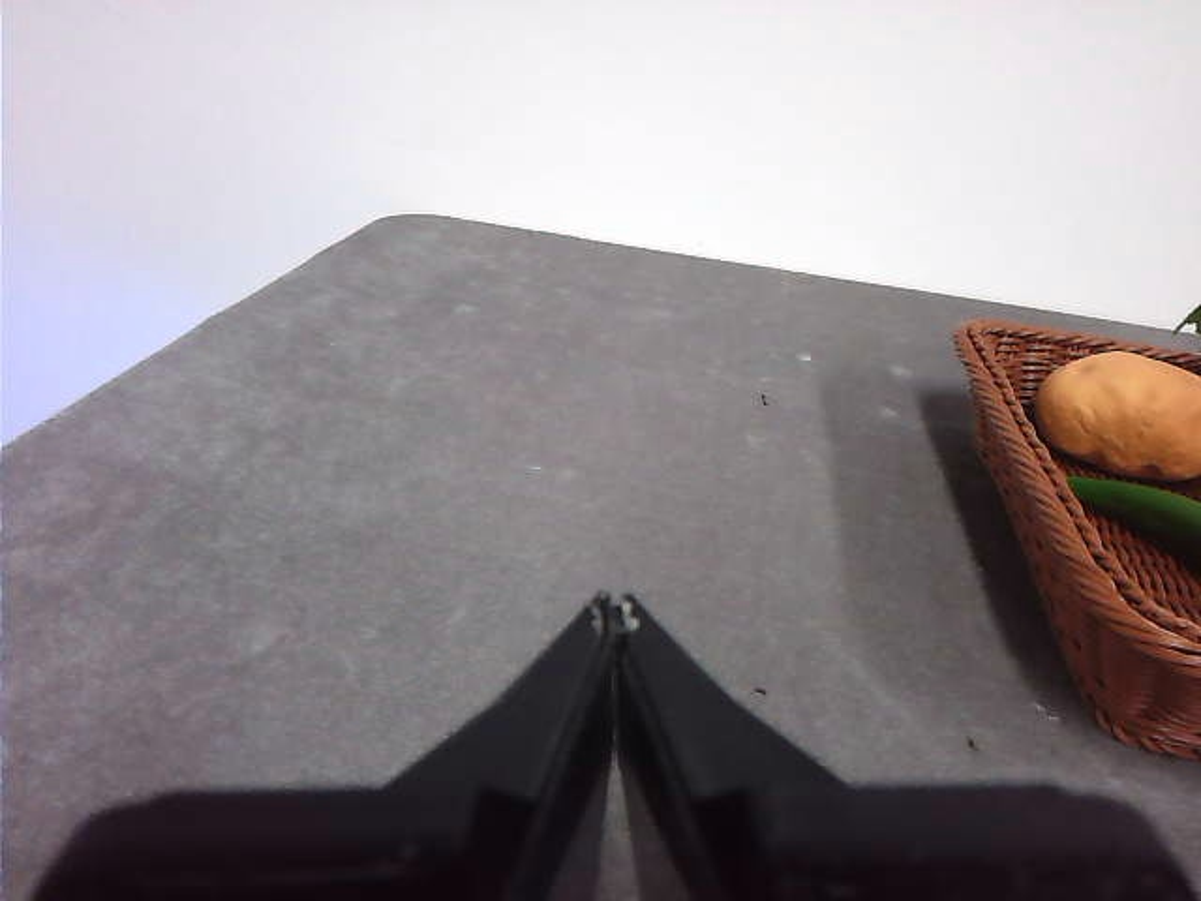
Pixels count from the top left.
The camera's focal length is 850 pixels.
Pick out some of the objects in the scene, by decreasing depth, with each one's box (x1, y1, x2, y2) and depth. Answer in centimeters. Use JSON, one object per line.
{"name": "green cucumber", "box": [1068, 477, 1201, 573], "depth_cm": 38.5}
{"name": "brown wicker basket", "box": [955, 319, 1201, 758], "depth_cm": 26.4}

